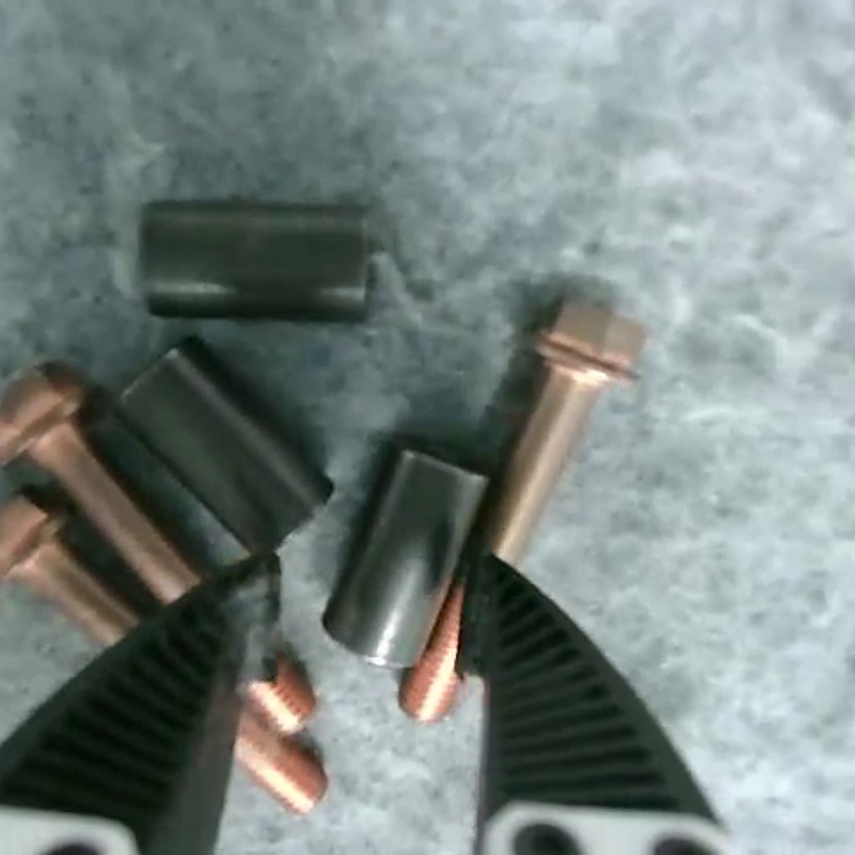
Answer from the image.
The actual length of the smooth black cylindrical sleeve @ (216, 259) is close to 34 mm.
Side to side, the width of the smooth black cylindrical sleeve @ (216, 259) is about 17 mm.
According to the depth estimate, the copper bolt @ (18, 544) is 127 mm from the camera.
